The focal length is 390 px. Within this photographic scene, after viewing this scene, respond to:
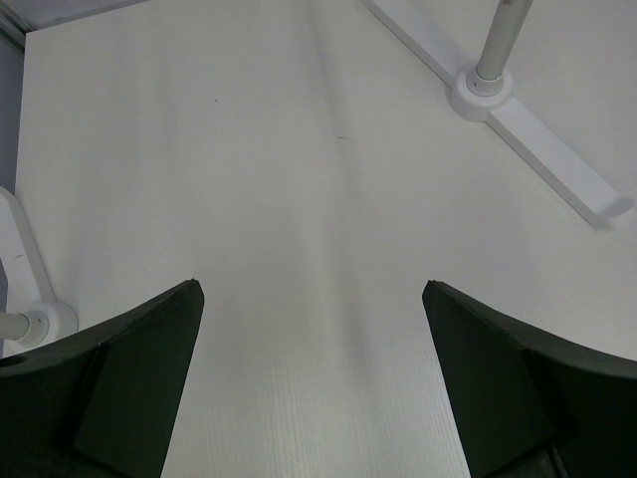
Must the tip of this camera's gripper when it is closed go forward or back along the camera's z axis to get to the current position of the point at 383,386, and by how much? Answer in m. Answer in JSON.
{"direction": "forward", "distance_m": 0.198}

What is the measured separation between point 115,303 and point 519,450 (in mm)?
414

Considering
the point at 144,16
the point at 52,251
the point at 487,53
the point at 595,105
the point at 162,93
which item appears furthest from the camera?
the point at 144,16

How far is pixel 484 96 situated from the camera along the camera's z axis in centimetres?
38.3

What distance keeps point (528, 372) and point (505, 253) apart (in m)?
0.31

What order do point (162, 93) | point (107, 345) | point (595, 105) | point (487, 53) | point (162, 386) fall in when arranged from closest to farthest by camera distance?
point (107, 345) < point (162, 386) < point (487, 53) < point (595, 105) < point (162, 93)

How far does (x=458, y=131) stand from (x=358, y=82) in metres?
0.12

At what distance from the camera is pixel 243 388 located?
0.36m

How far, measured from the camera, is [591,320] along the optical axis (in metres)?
0.34

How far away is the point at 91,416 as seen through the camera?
0.08m

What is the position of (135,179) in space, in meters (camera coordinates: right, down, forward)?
(-0.212, -0.073, 0.445)

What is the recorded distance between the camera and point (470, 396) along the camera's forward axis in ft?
0.36

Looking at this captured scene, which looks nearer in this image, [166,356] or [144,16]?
[166,356]

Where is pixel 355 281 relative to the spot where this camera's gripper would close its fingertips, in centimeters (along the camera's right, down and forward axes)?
(3.7, 1.8, 22.8)

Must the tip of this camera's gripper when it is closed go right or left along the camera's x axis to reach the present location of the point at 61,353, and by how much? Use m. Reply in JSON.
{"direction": "left", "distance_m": 0.051}

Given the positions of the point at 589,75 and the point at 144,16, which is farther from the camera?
the point at 144,16

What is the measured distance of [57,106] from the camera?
0.49 meters

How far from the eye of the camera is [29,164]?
0.47 meters

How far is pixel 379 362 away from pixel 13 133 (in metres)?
0.56

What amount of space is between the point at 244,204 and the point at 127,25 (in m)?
0.32

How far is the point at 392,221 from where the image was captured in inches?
15.29

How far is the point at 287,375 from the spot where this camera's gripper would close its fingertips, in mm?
239

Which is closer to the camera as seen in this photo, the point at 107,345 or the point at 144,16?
the point at 107,345

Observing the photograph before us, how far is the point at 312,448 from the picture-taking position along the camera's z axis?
0.34 meters

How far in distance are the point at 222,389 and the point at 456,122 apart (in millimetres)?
359

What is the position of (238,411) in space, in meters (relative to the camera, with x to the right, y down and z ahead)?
(-0.076, 0.157, 0.359)

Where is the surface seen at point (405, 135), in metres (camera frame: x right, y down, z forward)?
(0.091, -0.113, 0.412)
